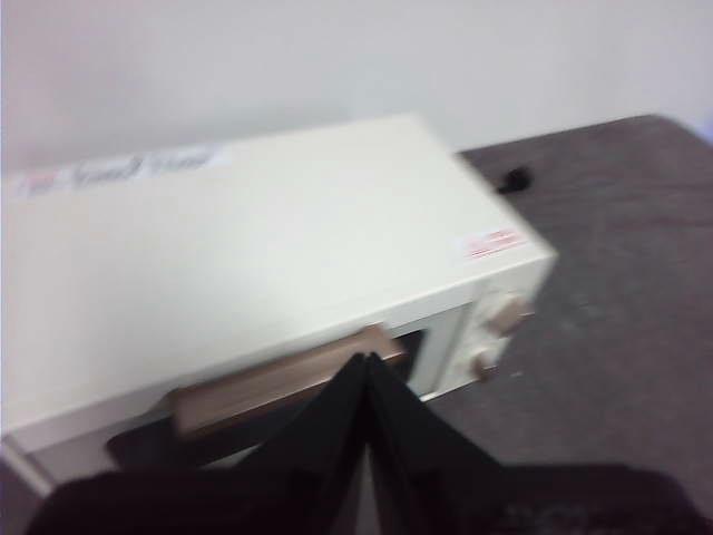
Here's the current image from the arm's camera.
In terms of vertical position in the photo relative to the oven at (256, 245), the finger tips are further down.
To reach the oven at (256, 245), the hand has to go left.
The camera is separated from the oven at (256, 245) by 346 millimetres.
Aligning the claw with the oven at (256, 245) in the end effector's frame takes 76 millimetres to the left and 36 millimetres down.
